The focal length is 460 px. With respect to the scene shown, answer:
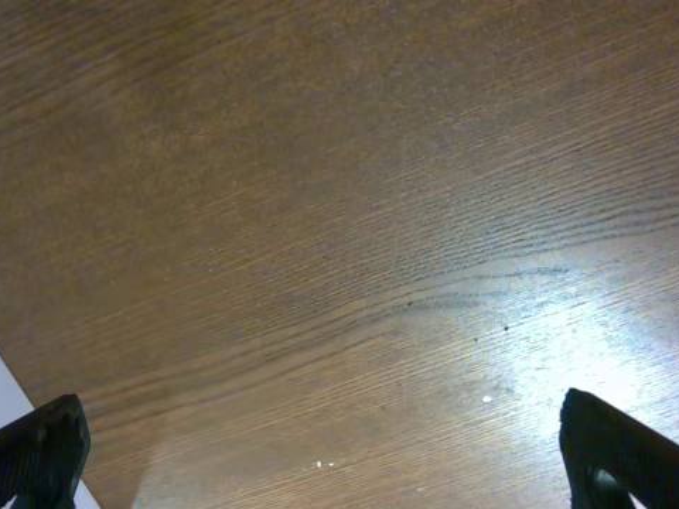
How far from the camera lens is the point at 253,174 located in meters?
0.227

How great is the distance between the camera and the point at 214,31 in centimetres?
20.7

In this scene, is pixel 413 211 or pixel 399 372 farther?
pixel 399 372

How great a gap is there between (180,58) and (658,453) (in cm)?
22.1

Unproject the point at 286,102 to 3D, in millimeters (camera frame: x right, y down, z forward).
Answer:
(-26, -73, 219)

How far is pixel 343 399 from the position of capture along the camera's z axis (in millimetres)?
267

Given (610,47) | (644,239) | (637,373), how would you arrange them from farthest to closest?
(637,373)
(644,239)
(610,47)

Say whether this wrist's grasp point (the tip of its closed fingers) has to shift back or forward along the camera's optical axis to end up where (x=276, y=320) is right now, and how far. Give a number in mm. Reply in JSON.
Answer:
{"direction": "forward", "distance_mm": 155}

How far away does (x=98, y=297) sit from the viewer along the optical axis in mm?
239

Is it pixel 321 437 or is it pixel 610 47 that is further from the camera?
pixel 321 437

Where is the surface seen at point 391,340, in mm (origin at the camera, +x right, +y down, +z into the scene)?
(28, 48, 258)

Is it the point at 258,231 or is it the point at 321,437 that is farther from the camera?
the point at 321,437

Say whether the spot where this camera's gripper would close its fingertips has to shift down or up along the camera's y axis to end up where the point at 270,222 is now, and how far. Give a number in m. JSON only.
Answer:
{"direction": "up", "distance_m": 0.051}

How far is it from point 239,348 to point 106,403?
0.285 feet

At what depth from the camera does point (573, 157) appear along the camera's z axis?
0.776 ft

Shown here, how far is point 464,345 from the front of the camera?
0.262 m

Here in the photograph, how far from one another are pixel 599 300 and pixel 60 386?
30.7 centimetres

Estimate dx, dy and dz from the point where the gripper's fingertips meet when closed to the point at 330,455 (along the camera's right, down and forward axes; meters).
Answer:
(0.001, 0.088, 0.183)

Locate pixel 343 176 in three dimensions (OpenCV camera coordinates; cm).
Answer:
(0.1, -3.9, 23.1)

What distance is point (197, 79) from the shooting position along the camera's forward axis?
21.3cm

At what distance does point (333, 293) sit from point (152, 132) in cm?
12.3

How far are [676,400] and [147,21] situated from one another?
0.354 m

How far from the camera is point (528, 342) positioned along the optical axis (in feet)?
0.868

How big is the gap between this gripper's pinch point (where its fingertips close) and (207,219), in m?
0.159

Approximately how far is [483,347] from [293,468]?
0.135 m

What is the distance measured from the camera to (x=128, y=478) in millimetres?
273

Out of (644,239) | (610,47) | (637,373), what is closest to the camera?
(610,47)
